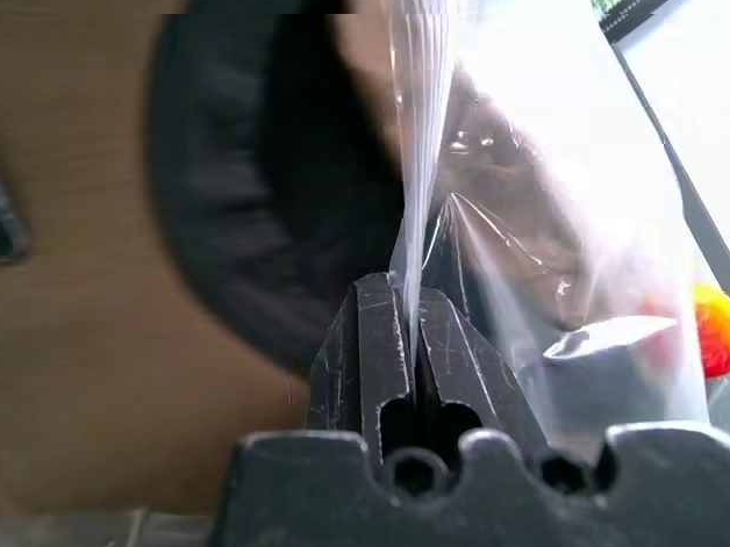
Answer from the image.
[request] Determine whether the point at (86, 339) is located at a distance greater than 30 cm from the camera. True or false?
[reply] False.
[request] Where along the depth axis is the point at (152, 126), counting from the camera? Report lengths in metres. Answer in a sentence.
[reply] Seen from the camera, the point at (152, 126) lies at a depth of 0.176 m.
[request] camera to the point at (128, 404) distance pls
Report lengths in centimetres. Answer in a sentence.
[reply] From the viewpoint of this photo, the point at (128, 404) is 14.0 cm away.
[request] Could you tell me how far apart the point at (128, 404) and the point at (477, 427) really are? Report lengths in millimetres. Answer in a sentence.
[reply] A string stretched from the point at (128, 404) to the point at (477, 427) would measure 121 mm.
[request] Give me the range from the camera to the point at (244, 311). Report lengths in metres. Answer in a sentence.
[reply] In camera coordinates, the point at (244, 311) has a depth of 0.173 m.
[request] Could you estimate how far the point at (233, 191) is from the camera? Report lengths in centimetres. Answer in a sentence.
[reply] The depth of the point at (233, 191) is 18.3 cm.
